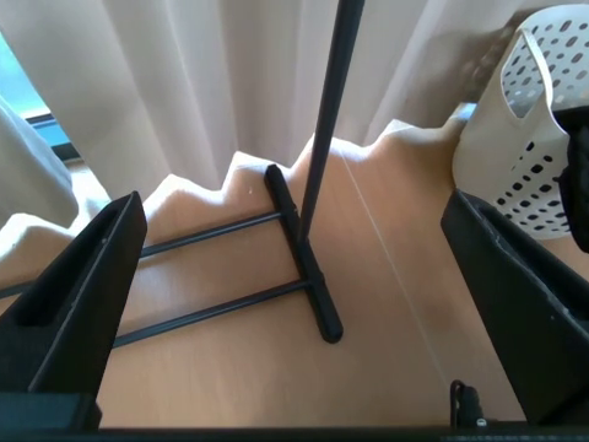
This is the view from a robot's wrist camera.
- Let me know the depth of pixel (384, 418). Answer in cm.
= 72.1
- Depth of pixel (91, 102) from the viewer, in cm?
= 57.9
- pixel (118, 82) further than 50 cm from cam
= yes
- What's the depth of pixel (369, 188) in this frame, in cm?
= 94.0
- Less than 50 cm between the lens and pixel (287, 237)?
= no
